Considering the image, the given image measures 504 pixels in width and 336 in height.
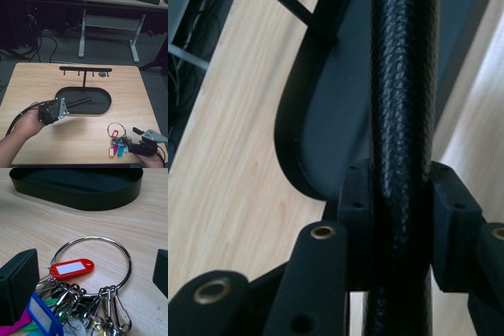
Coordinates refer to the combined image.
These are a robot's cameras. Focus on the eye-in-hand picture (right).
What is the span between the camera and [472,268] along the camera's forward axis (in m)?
0.074

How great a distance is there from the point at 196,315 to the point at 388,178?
0.057 meters

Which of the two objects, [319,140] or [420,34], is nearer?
[420,34]

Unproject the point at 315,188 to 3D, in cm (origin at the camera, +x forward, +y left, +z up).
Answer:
(29.8, 1.9, -2.0)

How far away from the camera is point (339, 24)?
1.029 feet

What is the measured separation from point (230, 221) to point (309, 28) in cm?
23.2

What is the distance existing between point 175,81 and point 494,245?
182.7cm

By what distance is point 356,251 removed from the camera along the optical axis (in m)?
0.080

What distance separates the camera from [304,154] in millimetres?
314

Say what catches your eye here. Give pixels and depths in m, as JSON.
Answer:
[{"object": "tray", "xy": [308, 132], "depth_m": 0.316}, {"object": "rod", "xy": [403, 105], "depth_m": 0.086}]

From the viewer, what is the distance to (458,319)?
205 millimetres

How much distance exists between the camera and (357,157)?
0.278 meters

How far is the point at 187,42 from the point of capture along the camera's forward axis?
159.9cm

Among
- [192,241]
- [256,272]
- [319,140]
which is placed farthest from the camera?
[192,241]

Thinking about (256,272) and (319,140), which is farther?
(256,272)

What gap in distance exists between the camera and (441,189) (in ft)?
0.279

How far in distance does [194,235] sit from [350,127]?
0.259 m

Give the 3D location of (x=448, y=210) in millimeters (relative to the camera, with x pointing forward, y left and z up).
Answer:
(75, -29, -11)
